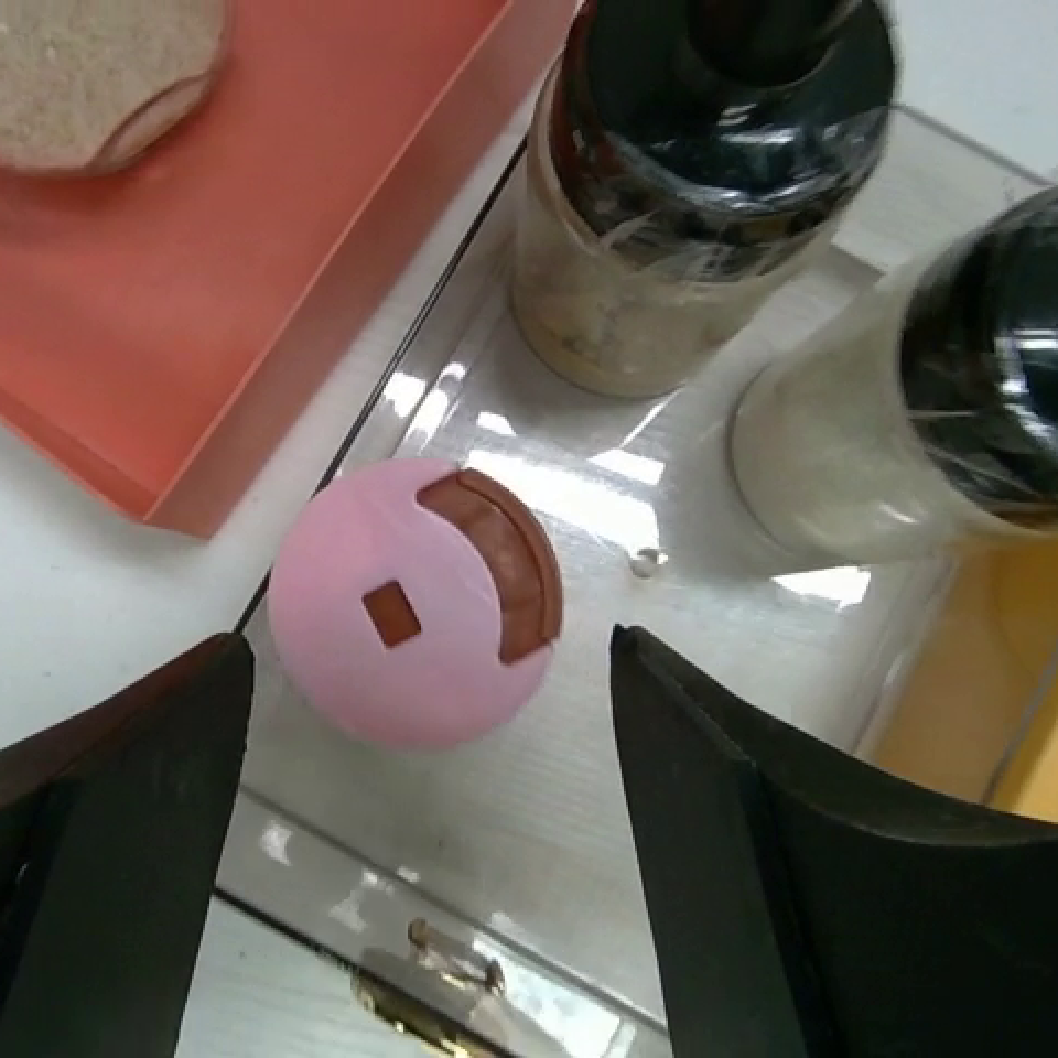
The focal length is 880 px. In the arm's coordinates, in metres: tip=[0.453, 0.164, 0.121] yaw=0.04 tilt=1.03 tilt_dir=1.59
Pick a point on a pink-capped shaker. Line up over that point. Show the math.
Pink-capped shaker: at (413, 600)
Spot straight below the gripper: (430, 647)
Error right in the picture ≈ -0.002 m
Error up in the picture ≈ 0.007 m
Picture right, in the arm's axes = (cos(yaw), sin(yaw)) = (cos(0.04), sin(0.04)) = (0.999, 0.040)
Picture up, in the arm's axes = (-sin(yaw), cos(yaw)) = (-0.040, 0.999)
Move = error right * picture right + error up * picture up = -0.002 * (0.999, 0.040) + 0.007 * (-0.040, 0.999) = (-0.002, 0.007) m
Goal = tip + move = (0.453, 0.164) + (-0.002, 0.007) = (0.451, 0.171) m
Distance to move = sqrt((-0.002)^2 + 0.007^2) = 0.007 m
Lined up before moving (within 0.02 m)? 0.007 < 0.02, so yes
